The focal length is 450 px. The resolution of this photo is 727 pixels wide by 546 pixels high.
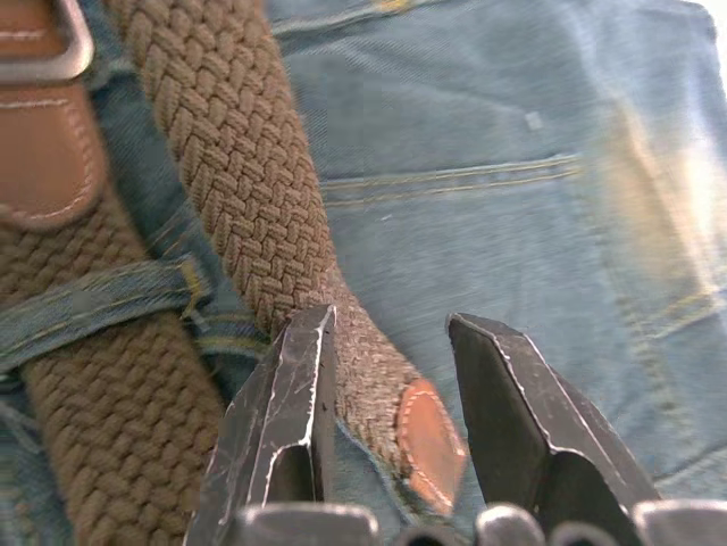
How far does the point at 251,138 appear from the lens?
90 mm

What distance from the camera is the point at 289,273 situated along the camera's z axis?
103mm

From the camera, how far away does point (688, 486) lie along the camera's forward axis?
18.9 centimetres

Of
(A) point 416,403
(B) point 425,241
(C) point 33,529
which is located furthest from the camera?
(B) point 425,241

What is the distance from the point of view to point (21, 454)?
0.093 metres

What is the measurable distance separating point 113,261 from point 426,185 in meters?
0.113

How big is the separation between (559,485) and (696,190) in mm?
279

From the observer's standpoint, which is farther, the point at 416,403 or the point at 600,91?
the point at 600,91

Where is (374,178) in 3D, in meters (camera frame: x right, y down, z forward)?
(0.004, -0.033, 0.165)

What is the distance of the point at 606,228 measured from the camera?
0.697 feet

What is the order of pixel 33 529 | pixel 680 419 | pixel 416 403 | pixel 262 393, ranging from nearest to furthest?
pixel 262 393, pixel 33 529, pixel 416 403, pixel 680 419

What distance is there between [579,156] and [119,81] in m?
0.198

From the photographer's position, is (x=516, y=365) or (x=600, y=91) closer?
(x=516, y=365)

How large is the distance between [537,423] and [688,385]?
19.1 centimetres

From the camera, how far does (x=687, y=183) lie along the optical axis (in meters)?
0.262

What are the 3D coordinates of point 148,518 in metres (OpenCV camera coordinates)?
(-0.044, 0.050, 0.089)

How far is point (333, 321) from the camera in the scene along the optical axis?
8.8 cm

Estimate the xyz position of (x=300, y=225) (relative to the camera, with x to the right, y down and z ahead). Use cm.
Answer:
(-1.4, -1.0, 10.3)

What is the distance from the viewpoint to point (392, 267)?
0.520ft

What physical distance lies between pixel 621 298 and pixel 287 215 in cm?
17.5

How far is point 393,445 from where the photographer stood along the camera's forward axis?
11.2cm

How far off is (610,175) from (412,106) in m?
0.114

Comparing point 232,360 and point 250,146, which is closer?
point 250,146
